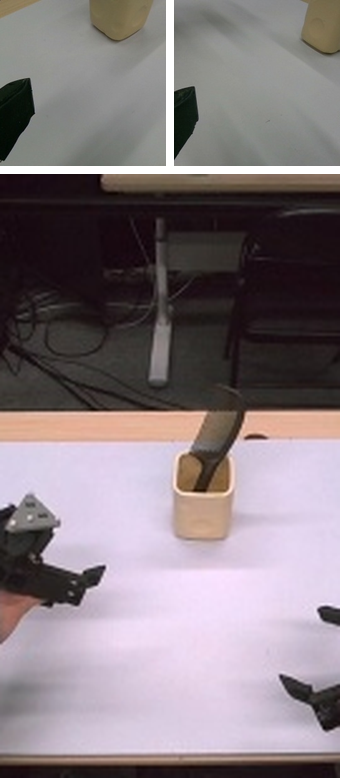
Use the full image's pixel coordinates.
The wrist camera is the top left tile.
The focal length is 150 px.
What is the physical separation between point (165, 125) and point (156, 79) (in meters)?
0.07

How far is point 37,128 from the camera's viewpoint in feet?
0.62

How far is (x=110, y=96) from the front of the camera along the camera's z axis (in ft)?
0.67

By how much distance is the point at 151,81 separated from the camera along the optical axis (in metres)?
0.21

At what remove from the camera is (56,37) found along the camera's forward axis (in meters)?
0.27

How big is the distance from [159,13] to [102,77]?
0.649 ft

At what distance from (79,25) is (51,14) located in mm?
68

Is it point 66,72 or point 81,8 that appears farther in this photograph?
point 81,8

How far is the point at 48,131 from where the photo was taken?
18.7 cm

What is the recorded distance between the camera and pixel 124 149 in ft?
0.56

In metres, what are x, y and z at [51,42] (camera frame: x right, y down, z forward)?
(-0.054, -0.070, 0.265)

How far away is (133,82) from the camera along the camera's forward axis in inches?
8.41

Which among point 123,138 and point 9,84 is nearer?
point 9,84

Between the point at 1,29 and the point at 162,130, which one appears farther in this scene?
the point at 1,29

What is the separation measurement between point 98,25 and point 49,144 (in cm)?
20.1

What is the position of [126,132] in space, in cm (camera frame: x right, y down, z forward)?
(5.4, 6.0, 17.9)

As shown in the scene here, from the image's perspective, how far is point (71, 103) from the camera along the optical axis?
0.669ft

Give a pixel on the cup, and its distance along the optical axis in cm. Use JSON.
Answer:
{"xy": [120, 17], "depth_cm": 21.0}
